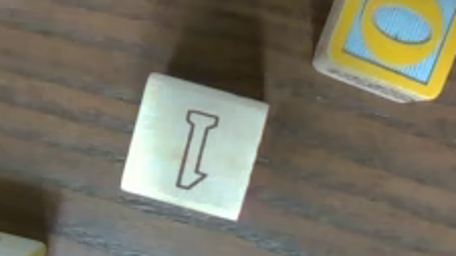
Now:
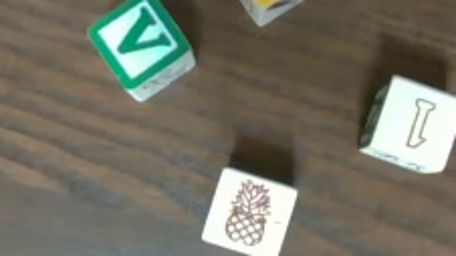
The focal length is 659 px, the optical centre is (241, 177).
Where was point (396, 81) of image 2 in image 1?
[153, 86]
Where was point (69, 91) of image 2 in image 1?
out of view
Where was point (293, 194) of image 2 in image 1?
out of view
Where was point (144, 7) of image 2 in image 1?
out of view
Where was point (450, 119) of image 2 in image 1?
[244, 139]
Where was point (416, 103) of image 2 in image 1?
[188, 118]
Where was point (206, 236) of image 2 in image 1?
out of view
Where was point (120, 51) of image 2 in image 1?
out of view
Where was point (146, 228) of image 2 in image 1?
out of view
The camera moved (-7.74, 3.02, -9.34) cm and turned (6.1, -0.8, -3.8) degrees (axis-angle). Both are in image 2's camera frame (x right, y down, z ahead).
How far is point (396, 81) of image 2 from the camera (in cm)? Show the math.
Match in image 1: (153, 86)
Lens distortion: small
Without the rotation = (153, 86) rotated by (-6.1, 0.8, 3.8) degrees = (167, 152)
Shift in x = 167 - 396 = -229 px
Pixels from centre = 167 - 241 = -74 px
Depth = (focal length * move right - pixels from centre * move ahead) / shift = (659 * (-7.74) - (-74) * (-9.34)) / (-229) = (-5100.66 - 691.16) / (-229) = -5791.82 / (-229) = 25.3 cm
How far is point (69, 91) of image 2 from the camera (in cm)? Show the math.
Match in image 1: out of view, so can't triangulate
Depth ≈ 28.3 cm
